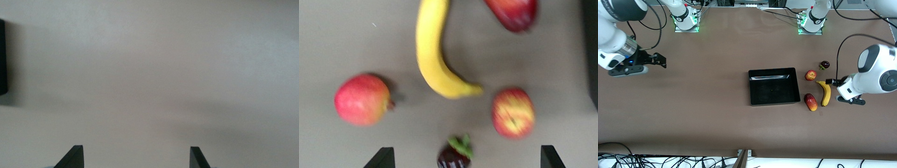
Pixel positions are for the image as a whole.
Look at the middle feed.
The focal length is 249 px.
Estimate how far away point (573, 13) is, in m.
0.38
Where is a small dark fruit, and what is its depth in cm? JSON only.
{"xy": [454, 158], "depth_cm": 42.9}
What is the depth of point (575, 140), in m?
0.47
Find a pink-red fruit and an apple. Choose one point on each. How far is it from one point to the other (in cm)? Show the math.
Pink-red fruit: pixel (362, 99), depth: about 36.1 cm
Apple: pixel (513, 113), depth: about 37.3 cm
Offset across the image: about 22.3 cm
Depth offset = 37.3 - 36.1 = 1.2 cm
Total distance = sqrt(offset across the image^2 + depth offset^2) = sqrt(22.3^2 + 1.2^2) = 22.3 cm
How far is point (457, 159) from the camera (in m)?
0.43
